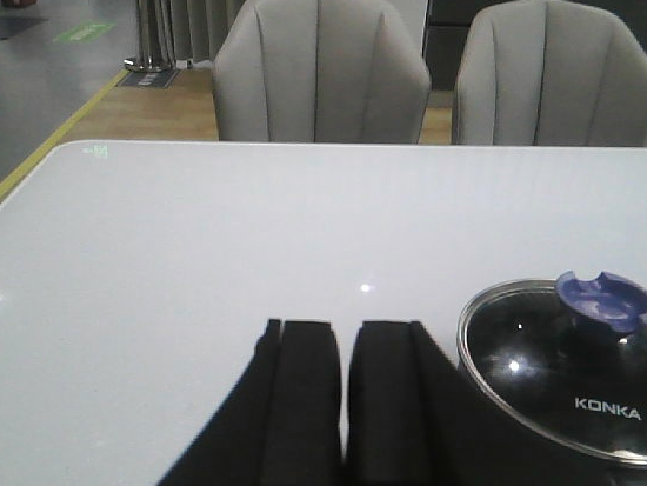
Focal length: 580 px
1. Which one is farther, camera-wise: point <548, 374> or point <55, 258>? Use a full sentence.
As for point <548, 374> and point <55, 258>, the farther away is point <55, 258>.
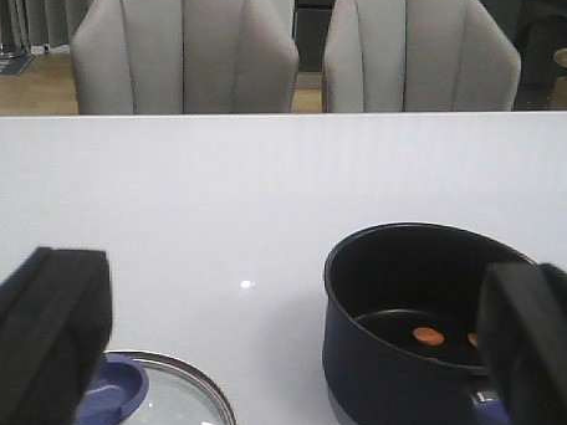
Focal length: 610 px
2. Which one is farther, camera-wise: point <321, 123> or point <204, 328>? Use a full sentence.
As for point <321, 123> and point <204, 328>, the farther away is point <321, 123>.
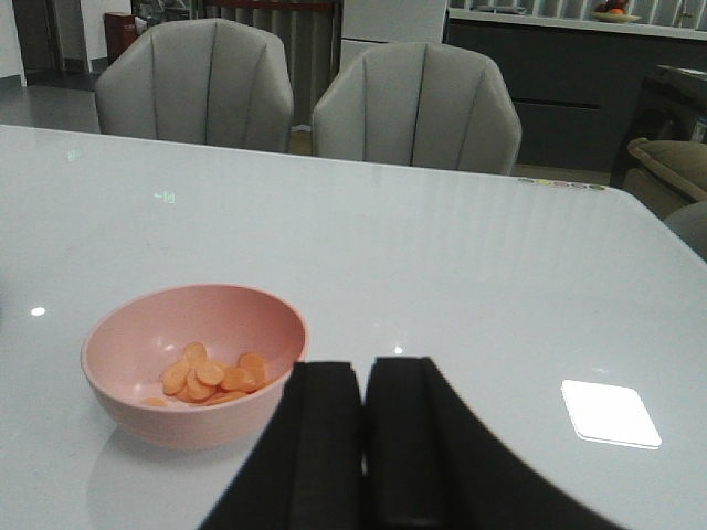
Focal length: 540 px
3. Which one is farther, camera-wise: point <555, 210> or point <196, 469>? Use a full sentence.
As for point <555, 210> and point <196, 469>, the farther away is point <555, 210>.
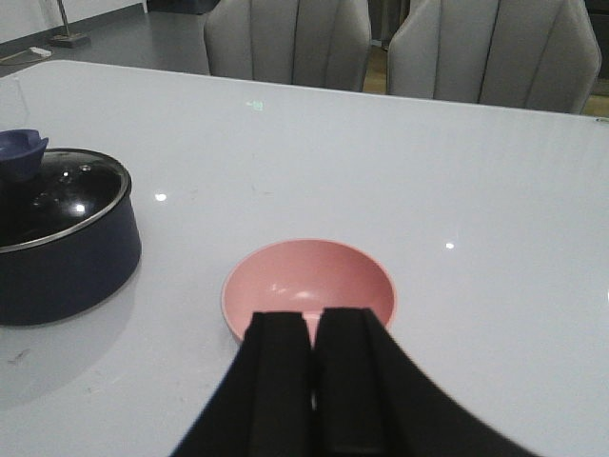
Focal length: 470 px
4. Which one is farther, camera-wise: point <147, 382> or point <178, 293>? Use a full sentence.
As for point <147, 382> and point <178, 293>, the farther away is point <178, 293>.
